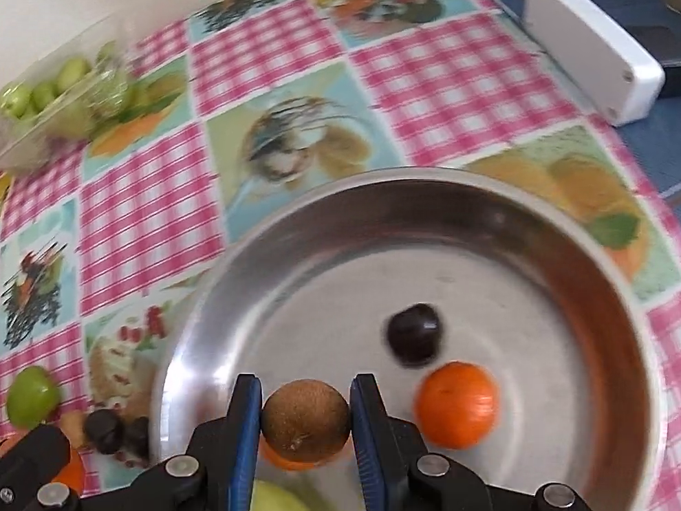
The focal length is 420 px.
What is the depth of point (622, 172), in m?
0.191
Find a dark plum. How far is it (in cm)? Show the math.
Pixel: (411, 333)
Edges: (389, 350), (443, 323)
Apparent size = √((443 − 389)² + (350 − 323)²) = 60 px
True size ≈ 2.7 cm
Distance = focal length × true size ÷ apparent size = 420 × 2.7 ÷ 60 = 18.9 cm
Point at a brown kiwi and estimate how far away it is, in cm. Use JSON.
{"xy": [305, 420], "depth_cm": 10.9}
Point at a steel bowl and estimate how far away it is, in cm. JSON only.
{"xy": [606, 357], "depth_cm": 15.3}
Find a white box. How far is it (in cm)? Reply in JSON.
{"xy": [596, 47], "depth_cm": 18.4}
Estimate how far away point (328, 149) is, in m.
0.260
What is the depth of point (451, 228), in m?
0.204
